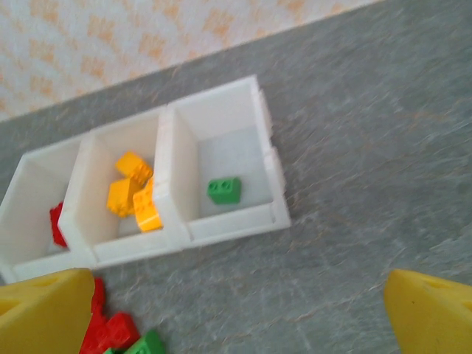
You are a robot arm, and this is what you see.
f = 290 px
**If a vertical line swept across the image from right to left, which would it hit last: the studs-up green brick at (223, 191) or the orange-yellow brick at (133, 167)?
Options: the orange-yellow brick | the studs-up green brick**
the orange-yellow brick

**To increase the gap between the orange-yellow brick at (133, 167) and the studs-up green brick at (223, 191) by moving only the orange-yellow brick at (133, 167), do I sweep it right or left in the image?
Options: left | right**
left

